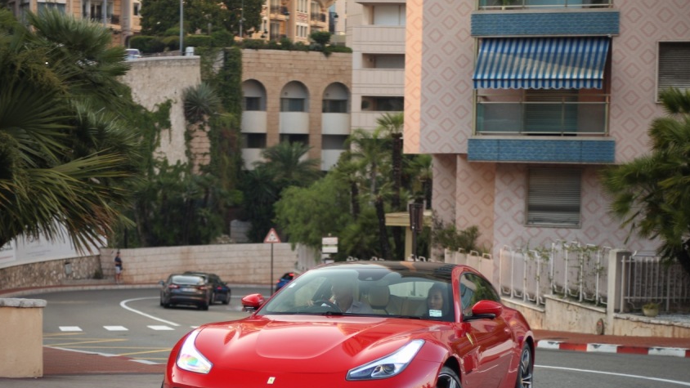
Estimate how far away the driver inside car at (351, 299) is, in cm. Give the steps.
Endpoints: (330, 298), (369, 298)
Physical size ≈ 29.1 cm
Size in the image = 369 - 330 = 39 px
Focal length ≈ 1260 px
Distance = focal length × physical size / size in the image = 1260 × 29.1 / 39 = 940.2 cm
